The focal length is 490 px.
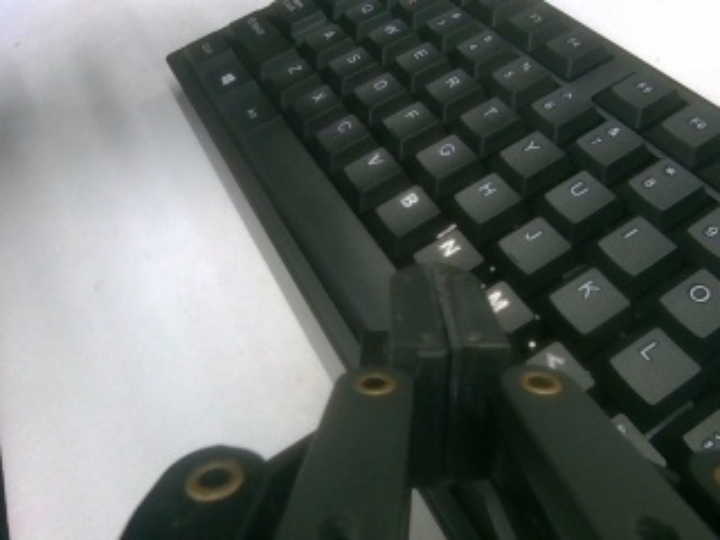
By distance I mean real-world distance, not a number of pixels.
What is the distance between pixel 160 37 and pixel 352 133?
0.143 meters

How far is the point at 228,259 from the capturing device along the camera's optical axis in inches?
6.26

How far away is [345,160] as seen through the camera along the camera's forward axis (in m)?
0.150

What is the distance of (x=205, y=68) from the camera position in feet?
0.609

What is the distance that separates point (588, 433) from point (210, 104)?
167 mm

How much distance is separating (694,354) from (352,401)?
81 millimetres

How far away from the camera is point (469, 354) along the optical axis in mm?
72

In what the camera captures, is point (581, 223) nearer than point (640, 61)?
Yes

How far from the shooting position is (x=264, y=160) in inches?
6.09

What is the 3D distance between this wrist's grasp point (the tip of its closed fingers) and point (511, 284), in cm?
2.3

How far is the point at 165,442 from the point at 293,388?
0.036 m

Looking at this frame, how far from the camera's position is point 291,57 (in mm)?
179

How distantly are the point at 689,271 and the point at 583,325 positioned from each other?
0.099 feet

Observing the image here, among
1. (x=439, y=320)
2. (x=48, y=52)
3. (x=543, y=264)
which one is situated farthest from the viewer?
(x=48, y=52)

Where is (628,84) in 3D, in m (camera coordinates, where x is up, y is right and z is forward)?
(0.055, 0.079, 0.139)

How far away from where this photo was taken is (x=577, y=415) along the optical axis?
60mm

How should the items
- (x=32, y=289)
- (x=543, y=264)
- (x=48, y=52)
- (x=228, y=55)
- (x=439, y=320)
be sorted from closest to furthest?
(x=439, y=320)
(x=543, y=264)
(x=32, y=289)
(x=228, y=55)
(x=48, y=52)

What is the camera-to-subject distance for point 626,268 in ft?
0.361

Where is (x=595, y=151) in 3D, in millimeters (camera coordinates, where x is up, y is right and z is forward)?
(32, 64, 129)

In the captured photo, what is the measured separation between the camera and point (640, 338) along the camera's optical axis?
10.1 centimetres

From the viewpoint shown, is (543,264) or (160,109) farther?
(160,109)

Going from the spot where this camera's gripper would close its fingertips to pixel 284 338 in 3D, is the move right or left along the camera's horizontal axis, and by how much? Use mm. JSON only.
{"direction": "left", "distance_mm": 36}

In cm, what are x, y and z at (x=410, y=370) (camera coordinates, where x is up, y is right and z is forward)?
(-1.5, 0.8, 7.2)

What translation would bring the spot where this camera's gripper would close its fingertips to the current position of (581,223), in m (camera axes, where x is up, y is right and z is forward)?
(0.018, 0.040, 0.007)

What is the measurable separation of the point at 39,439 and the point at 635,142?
0.181 metres

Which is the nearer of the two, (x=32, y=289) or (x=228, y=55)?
(x=32, y=289)

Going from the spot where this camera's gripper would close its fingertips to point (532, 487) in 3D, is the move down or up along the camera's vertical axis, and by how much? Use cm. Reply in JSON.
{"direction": "down", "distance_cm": 1.9}
